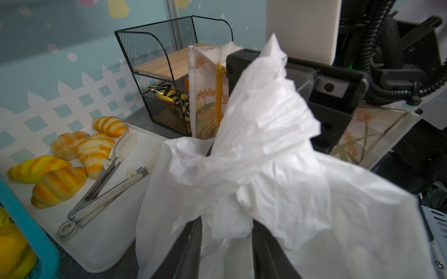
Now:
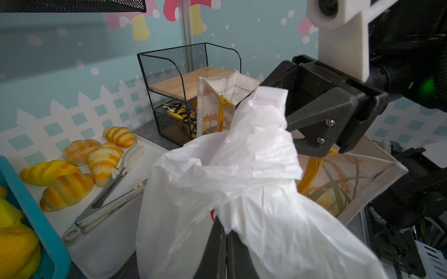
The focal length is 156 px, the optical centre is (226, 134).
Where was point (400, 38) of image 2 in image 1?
out of view
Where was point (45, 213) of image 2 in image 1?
[38, 210]
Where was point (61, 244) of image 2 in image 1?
[49, 241]
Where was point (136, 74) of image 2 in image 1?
[120, 58]
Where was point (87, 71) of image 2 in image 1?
[63, 57]
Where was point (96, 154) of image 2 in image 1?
[85, 146]
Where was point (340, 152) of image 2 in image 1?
moved
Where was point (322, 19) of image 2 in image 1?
moved
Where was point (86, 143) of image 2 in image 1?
[75, 135]
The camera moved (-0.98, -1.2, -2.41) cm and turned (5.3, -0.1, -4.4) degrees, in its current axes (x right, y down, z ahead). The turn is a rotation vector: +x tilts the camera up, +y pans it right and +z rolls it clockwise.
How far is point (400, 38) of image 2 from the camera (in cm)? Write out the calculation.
Same point in image 1: out of view, so can't triangulate
Estimated depth ≈ 14.4 cm
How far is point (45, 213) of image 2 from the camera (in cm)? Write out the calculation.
Same point in image 1: (38, 210)
Lens distortion: small, but non-square pixels can throw off triangulation
Estimated depth ≈ 32.5 cm
